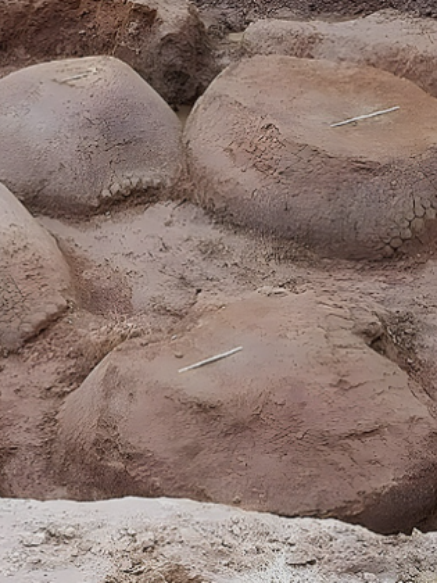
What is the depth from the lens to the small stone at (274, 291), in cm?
430.3
